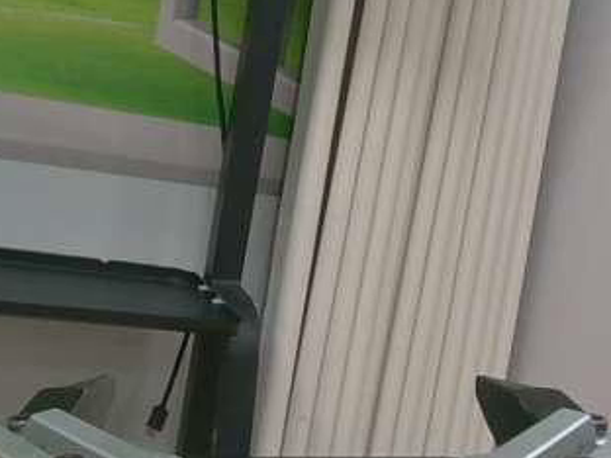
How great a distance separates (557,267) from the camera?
43.52 inches

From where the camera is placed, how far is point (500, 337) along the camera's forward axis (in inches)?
44.22

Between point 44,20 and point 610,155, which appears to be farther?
point 610,155

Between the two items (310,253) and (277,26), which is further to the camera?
(310,253)

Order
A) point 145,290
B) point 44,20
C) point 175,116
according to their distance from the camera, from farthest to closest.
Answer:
point 175,116
point 44,20
point 145,290

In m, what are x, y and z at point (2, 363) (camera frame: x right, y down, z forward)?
(-0.407, 0.180, 1.010)

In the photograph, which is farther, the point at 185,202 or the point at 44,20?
the point at 185,202

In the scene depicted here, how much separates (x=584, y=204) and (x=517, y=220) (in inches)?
3.53

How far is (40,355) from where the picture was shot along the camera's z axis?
1.027 metres

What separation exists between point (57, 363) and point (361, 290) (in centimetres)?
42.6

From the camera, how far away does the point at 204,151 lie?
1.067m

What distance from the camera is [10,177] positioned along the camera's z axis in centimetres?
97.4

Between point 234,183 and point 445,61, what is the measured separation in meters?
0.328

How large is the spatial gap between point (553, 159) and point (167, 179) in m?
0.556

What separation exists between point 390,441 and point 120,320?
1.616ft

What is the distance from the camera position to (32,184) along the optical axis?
0.987 metres

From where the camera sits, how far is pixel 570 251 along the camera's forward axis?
1.086 meters

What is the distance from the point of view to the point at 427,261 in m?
1.057

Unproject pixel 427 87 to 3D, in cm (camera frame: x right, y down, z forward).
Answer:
(16.0, -18.7, 101.8)

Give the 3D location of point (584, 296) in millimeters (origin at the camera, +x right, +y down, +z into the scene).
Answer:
(374, 91, 1057)

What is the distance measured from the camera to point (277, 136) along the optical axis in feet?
3.544

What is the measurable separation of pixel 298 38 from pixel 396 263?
1.107ft

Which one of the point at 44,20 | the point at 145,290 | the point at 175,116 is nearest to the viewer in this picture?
the point at 145,290
